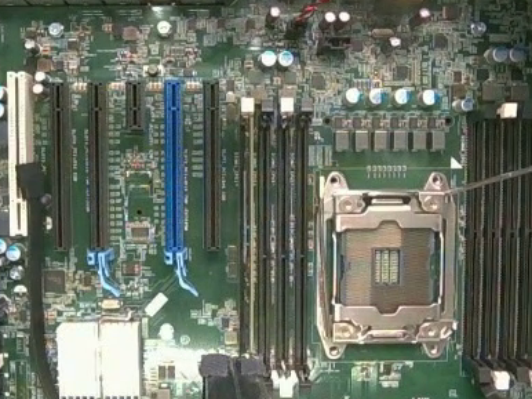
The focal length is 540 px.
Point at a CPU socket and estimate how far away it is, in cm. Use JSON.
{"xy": [383, 243], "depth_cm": 29.8}
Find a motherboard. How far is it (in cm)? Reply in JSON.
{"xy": [255, 164], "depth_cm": 29.7}
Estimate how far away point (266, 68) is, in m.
0.295
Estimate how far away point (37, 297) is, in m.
0.296
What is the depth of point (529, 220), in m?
0.296
